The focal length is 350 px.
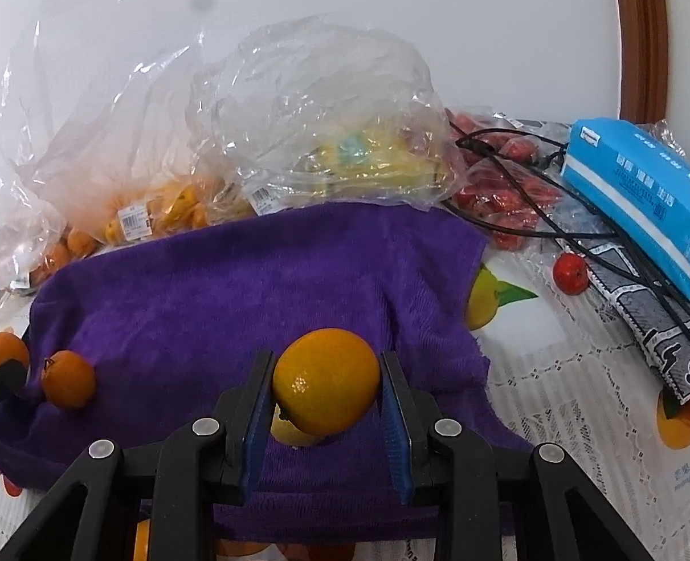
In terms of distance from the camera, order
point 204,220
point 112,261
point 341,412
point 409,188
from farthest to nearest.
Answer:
point 204,220
point 112,261
point 409,188
point 341,412

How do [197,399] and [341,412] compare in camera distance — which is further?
[197,399]

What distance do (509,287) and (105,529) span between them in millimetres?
229

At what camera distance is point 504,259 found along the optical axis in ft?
0.750

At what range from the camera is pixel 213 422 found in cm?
7.6

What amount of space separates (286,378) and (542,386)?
0.456ft

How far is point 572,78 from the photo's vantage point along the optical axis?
1.093ft

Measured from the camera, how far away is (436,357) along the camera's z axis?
0.467 ft

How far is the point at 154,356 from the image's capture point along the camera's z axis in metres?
0.216

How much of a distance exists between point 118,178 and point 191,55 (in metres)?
0.149

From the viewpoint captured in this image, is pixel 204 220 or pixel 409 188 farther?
pixel 204 220

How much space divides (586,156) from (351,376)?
0.249 metres

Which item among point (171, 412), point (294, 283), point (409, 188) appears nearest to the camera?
point (171, 412)

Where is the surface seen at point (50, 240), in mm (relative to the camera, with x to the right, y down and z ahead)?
(-281, -36, 247)

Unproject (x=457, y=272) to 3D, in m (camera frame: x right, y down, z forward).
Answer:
(0.072, -0.005, 0.218)

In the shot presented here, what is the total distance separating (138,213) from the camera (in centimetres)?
32.4

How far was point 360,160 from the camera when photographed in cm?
22.7

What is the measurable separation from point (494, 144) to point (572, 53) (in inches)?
9.43

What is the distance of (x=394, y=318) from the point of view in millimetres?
199

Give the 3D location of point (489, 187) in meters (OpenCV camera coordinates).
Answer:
(0.111, -0.070, 0.247)

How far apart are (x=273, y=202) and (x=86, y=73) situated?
1.121 ft

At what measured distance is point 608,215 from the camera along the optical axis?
211 millimetres

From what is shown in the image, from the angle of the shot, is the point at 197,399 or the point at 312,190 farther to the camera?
the point at 312,190
